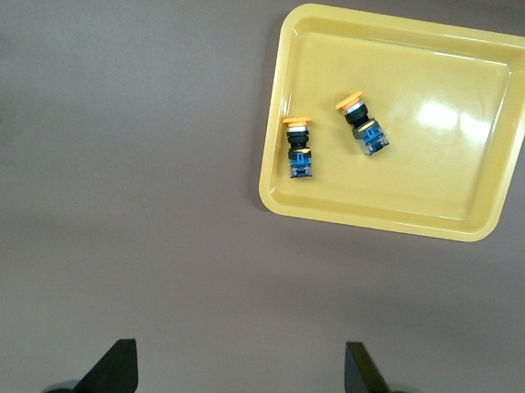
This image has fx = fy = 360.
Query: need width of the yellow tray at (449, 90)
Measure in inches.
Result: approx. 13.2 in
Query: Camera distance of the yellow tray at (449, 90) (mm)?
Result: approx. 472 mm
